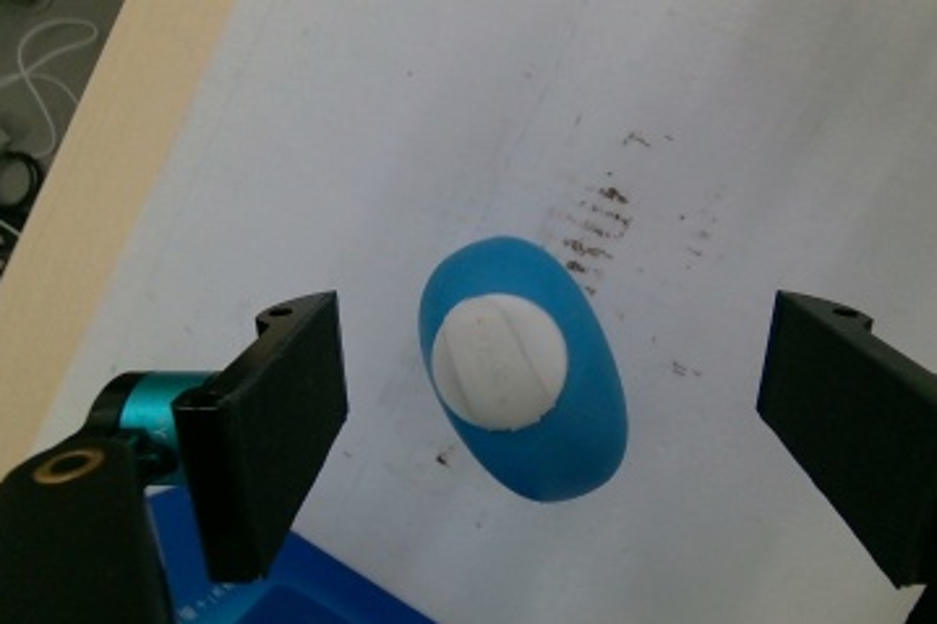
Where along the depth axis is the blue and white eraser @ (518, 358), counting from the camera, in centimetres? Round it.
Around 13 cm.
